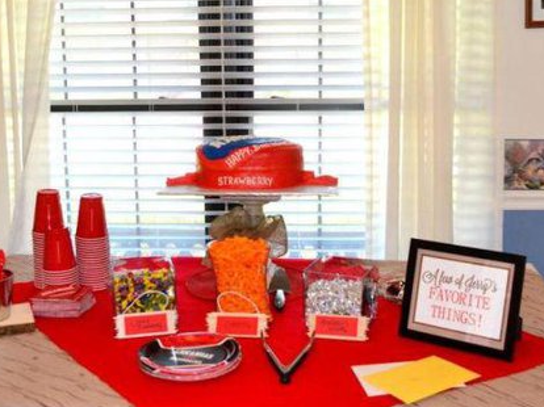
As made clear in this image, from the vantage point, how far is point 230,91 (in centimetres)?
324

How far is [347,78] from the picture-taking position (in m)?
3.21

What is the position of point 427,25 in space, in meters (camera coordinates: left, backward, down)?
(-0.56, -2.92, -0.65)

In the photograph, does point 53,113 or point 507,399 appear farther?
point 53,113

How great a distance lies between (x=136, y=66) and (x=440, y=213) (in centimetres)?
133

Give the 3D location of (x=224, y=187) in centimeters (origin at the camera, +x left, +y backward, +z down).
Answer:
(12, -198, -4)

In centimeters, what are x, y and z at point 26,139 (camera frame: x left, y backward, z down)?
(95, -306, -25)

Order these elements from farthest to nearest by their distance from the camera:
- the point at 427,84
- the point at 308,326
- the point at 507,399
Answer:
the point at 427,84 > the point at 308,326 > the point at 507,399

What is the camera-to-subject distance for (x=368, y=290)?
6.36 ft

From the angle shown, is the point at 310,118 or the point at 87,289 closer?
the point at 87,289

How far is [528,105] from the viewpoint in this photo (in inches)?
120

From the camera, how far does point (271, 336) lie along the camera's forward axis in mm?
1853

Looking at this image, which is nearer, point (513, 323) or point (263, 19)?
point (513, 323)

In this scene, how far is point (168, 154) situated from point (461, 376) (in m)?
1.92

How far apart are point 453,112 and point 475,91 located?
0.38 feet

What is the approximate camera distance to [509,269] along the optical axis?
173 cm

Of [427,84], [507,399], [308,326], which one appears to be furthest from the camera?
[427,84]

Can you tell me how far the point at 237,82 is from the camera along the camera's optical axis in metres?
3.27

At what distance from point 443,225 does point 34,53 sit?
1.67 meters

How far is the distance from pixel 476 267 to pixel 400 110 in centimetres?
132

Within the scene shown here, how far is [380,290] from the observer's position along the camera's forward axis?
7.00ft

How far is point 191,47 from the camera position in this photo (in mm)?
3187

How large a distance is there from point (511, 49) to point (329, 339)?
165 cm
